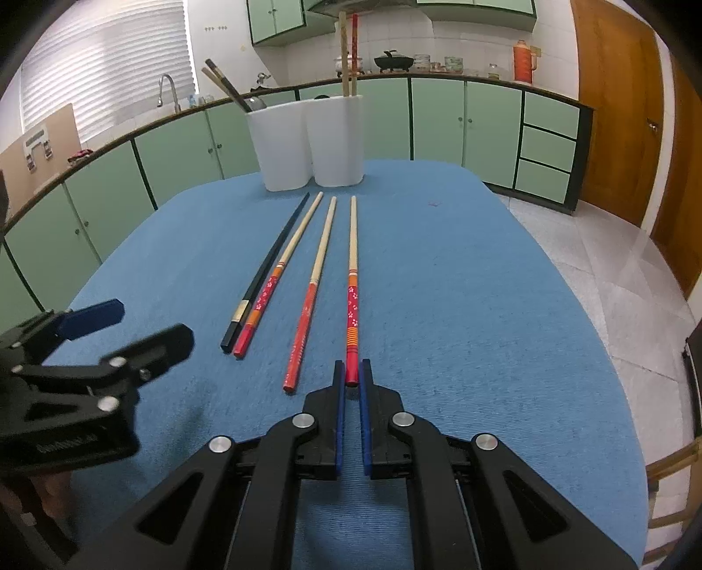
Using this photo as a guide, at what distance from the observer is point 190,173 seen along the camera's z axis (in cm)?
125.0

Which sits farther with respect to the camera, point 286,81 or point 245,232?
point 286,81

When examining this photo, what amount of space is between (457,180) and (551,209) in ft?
5.31

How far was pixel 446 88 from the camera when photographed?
1215 millimetres

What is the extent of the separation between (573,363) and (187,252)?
356 millimetres

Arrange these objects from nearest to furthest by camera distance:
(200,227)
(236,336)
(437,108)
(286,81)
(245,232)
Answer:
1. (236,336)
2. (245,232)
3. (200,227)
4. (437,108)
5. (286,81)

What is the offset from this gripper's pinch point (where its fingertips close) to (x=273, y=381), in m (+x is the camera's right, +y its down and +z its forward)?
(-0.042, 0.008, 0.006)

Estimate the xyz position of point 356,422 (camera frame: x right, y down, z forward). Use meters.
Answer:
(0.003, 0.057, 0.115)

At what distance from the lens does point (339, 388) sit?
98 millimetres

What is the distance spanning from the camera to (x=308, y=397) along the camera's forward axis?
0.310ft

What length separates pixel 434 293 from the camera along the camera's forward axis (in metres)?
0.17

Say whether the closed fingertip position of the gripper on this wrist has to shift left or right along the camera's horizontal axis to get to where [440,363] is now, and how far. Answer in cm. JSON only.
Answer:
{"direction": "right", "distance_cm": 4.6}

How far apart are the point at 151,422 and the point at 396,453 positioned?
14.1 centimetres

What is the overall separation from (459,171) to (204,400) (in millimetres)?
437

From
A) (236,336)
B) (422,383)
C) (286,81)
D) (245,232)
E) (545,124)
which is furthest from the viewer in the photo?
(286,81)

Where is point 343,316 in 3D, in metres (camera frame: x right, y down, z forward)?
(-0.005, 0.011, 0.165)

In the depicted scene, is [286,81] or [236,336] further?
[286,81]

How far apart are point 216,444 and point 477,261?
205 millimetres

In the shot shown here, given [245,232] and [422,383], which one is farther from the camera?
[245,232]

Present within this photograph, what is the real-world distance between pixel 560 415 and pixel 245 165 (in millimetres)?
1950

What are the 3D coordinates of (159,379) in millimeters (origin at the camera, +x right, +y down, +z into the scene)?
(-124, 52, 137)

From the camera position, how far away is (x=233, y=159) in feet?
4.82

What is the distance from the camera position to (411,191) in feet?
1.01

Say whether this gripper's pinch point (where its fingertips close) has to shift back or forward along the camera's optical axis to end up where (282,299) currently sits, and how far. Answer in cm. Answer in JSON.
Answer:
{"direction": "forward", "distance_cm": 5.3}

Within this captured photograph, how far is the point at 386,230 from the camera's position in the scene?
239 mm

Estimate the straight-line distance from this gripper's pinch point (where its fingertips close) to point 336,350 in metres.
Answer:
0.02

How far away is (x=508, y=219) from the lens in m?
0.25
